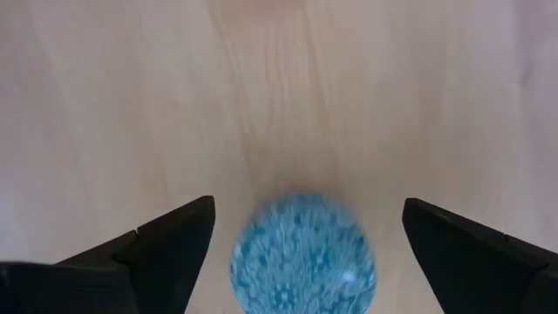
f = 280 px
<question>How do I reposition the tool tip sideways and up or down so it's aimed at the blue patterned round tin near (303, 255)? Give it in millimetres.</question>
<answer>To aim the arm at the blue patterned round tin near (303, 255), jog it 1 mm to the left and 22 mm down.</answer>
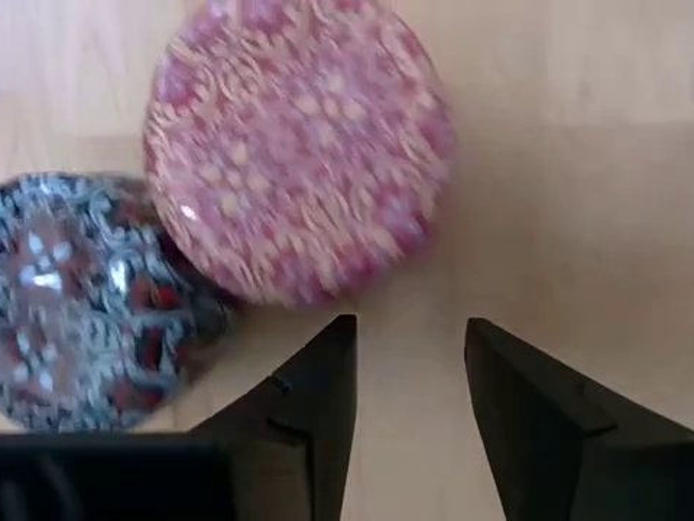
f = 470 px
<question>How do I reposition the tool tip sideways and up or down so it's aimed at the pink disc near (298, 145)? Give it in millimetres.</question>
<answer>To aim the arm at the pink disc near (298, 145), jog it 23 mm to the left and 45 mm up.</answer>
